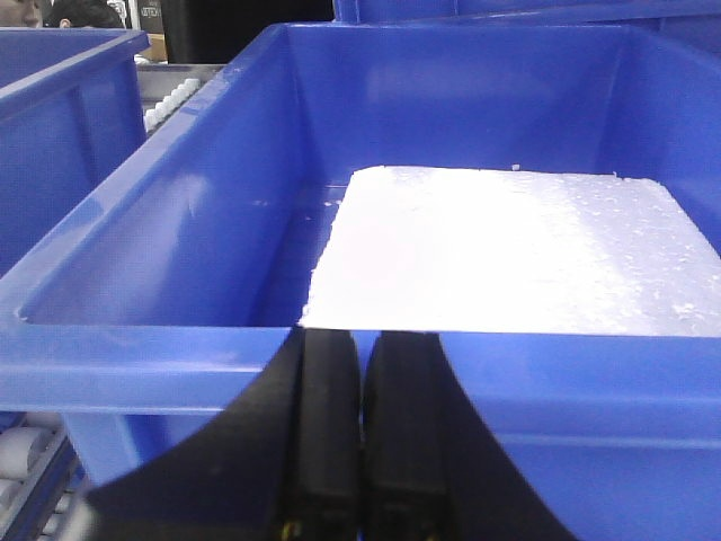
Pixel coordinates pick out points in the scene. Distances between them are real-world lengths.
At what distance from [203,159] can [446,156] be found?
33.8 cm

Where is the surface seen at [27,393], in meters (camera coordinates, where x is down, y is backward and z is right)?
(0.037, -0.140, -0.080)

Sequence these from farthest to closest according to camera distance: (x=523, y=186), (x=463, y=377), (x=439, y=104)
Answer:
(x=439, y=104), (x=523, y=186), (x=463, y=377)

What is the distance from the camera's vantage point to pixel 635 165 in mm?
494

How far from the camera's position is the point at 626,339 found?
0.142 metres

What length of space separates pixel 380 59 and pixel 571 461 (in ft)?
1.506

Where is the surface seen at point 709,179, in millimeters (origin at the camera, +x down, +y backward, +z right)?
(-46, -389, 251)

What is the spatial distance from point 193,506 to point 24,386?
100mm

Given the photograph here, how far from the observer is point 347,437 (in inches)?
3.36

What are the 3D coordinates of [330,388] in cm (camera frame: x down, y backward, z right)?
(2.4, -9.5, -0.3)

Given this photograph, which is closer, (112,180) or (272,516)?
(272,516)

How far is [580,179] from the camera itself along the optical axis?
0.446 m

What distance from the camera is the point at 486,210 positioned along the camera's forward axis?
1.319 ft

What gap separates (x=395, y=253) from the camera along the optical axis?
0.347 m

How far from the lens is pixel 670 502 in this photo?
15.8 centimetres

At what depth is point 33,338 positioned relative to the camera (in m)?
0.147

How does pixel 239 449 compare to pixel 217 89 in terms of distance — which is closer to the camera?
pixel 239 449

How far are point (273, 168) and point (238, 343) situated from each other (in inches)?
13.34

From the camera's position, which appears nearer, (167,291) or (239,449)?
(239,449)

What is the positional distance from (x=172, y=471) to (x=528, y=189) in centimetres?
40.6

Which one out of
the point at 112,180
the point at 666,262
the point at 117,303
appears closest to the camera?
the point at 117,303

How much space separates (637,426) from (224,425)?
0.319 ft

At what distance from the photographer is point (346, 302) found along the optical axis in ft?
0.977
